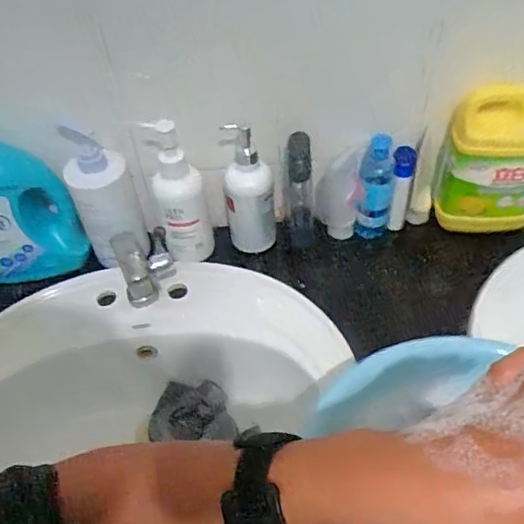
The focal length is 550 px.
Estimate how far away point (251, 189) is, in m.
0.751
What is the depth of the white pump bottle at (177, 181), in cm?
76.3
